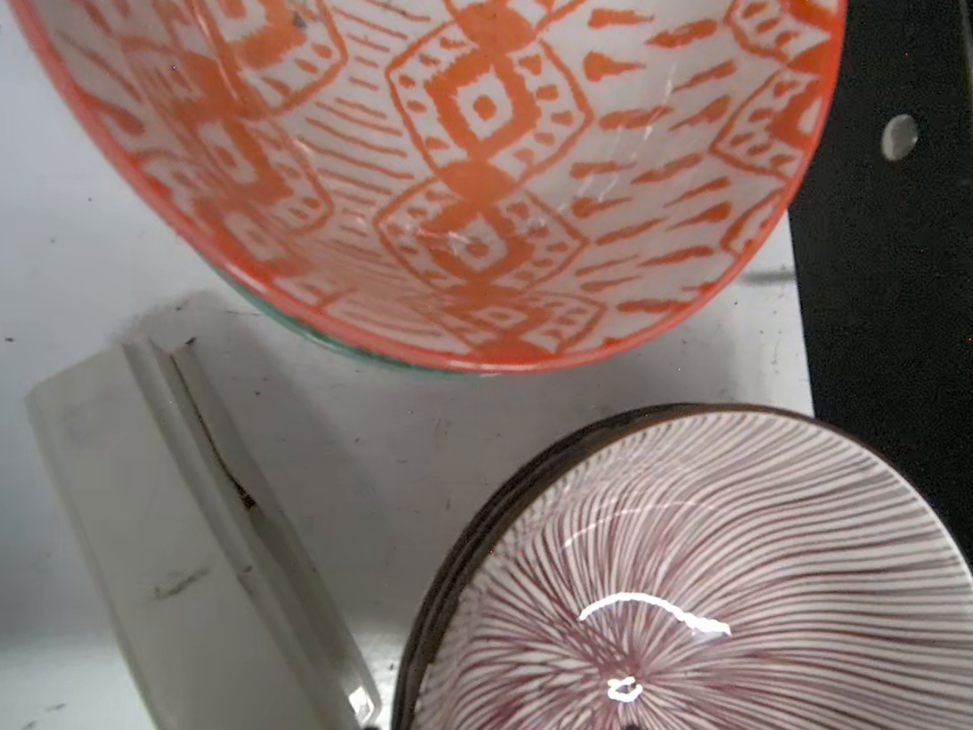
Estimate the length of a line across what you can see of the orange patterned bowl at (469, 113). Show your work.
Real span ≈ 10.1 cm
Edges: (87, 130), (821, 130)
Apparent span = 821 − 87 = 734 px
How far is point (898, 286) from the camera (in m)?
0.132
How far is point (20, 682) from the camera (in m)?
0.142
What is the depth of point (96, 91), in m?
0.065
